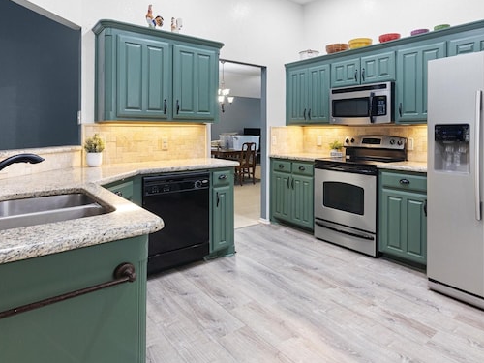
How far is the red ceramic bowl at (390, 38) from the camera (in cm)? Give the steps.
Edge pixels: (378, 39), (400, 35)
Real size ≈ 24.1 cm
Size in pixels = √((400 - 378)² + (39 - 35)²) = 22 px
Focal length ≈ 330 px
Depth = focal length · real size / size in pixels = 330 · 24.1 / 22 = 361.5 cm
